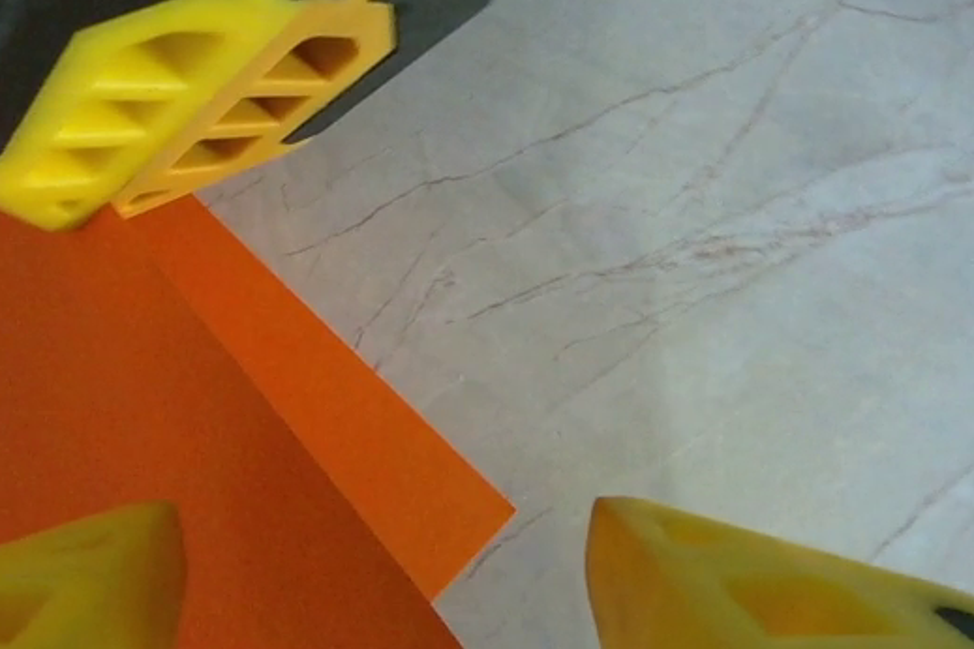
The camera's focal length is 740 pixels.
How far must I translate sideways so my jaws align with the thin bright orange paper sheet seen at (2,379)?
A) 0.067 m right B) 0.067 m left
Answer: B
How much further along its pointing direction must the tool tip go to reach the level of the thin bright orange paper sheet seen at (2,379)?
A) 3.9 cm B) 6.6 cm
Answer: A
